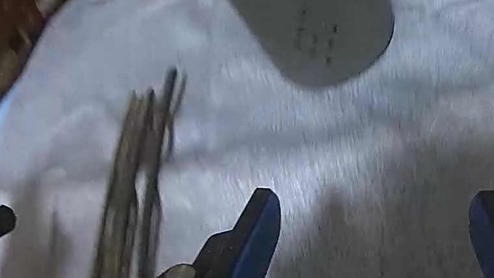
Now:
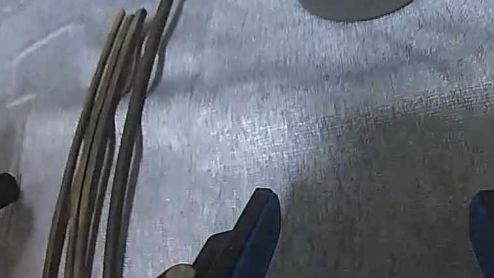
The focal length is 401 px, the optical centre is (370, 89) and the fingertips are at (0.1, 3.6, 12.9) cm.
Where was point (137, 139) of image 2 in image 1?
[156, 204]
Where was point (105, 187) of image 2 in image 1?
[133, 246]
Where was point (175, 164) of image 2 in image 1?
[189, 221]
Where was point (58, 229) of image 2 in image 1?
out of view
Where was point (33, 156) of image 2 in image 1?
[67, 223]
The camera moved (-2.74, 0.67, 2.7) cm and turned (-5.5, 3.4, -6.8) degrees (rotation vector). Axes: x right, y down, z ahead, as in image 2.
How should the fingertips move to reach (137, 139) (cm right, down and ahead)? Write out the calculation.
In image 1: (156, 204)
Lens distortion: too large to triangulate
Depth ≈ 17.2 cm
Right of the camera ≈ -11.5 cm
Down from the camera ≈ 2.4 cm
From the fingertips = (right, down, depth) − fingertips = (-11.5, 2.4, 17.2) − (0.1, 3.6, 12.9) = (-11.6, -1.2, 4.3) cm
Would the fingertips close on that exact spot? no
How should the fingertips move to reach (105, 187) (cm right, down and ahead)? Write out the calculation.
In image 1: (133, 246)
Lens distortion: too large to triangulate
Depth ≈ 16.0 cm
Right of the camera ≈ -12.9 cm
Down from the camera ≈ 4.8 cm
From the fingertips = (right, down, depth) − fingertips = (-12.9, 4.8, 16.0) − (0.1, 3.6, 12.9) = (-13.0, 1.2, 3.1) cm
Would the fingertips close on that exact spot? no
